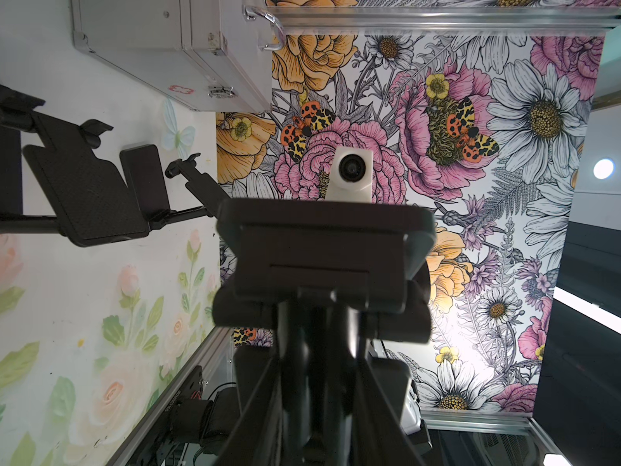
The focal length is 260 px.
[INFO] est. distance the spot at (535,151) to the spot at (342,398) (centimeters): 87
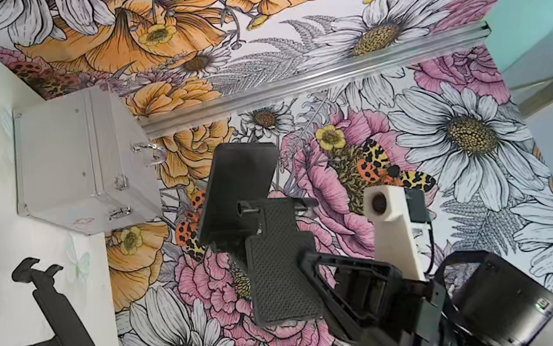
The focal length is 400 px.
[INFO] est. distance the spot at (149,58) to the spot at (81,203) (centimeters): 30
